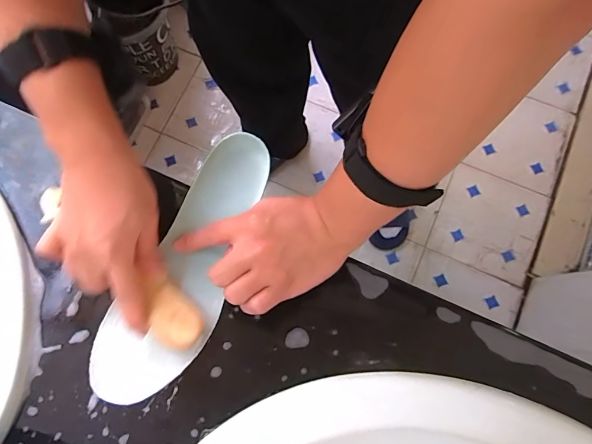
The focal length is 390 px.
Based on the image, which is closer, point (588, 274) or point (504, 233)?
point (588, 274)

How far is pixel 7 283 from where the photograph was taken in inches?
13.25

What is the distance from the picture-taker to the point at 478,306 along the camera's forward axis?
1143 millimetres

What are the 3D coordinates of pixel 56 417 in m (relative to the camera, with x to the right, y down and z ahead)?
(-0.214, 0.175, 0.326)

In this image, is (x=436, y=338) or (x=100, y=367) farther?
(x=436, y=338)

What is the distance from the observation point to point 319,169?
47.99 inches

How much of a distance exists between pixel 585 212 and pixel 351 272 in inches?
45.38

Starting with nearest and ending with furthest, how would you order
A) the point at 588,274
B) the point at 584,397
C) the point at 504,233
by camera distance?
the point at 584,397, the point at 588,274, the point at 504,233

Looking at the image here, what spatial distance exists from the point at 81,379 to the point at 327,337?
22.8 cm

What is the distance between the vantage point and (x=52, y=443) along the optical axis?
32.1 centimetres

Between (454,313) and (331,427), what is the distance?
0.15 meters

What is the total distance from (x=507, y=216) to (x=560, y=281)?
0.762 ft

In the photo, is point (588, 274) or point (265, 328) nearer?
point (265, 328)

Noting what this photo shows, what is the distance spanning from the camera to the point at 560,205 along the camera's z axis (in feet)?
4.05

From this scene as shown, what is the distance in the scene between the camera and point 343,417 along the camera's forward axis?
343mm

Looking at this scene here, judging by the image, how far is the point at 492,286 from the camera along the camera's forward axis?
1.17 meters

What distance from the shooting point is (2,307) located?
13.05 inches

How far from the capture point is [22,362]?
1.071 feet

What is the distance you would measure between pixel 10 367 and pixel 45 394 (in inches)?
1.52

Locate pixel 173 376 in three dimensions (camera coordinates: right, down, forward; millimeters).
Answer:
(-109, 137, 334)

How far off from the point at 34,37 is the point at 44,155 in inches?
6.46

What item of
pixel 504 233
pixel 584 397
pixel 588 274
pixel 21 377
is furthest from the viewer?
pixel 504 233

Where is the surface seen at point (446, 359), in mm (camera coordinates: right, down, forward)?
(133, 123, 359)
